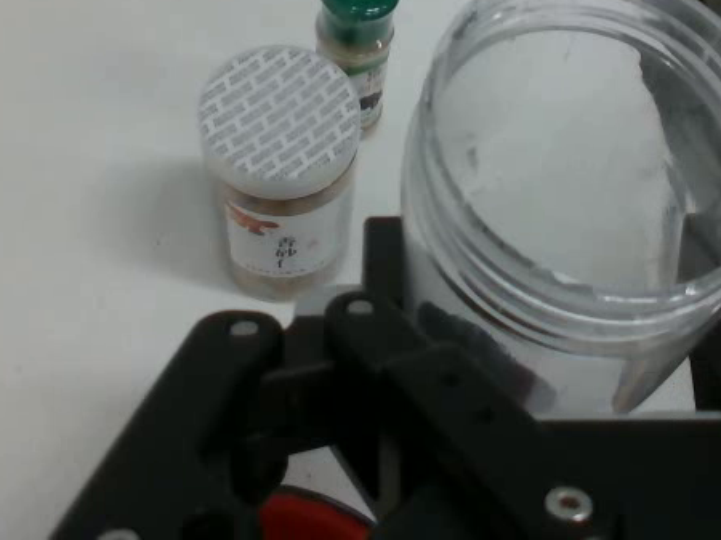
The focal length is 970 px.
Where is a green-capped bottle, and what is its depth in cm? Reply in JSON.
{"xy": [358, 26], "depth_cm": 43.5}
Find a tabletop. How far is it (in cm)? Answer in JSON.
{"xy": [66, 13], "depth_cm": 54.2}
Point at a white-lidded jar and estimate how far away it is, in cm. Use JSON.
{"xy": [281, 173], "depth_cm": 36.4}
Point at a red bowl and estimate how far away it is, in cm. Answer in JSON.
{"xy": [303, 515], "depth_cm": 35.8}
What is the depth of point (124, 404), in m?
0.432
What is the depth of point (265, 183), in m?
0.366
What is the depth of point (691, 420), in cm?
12.1
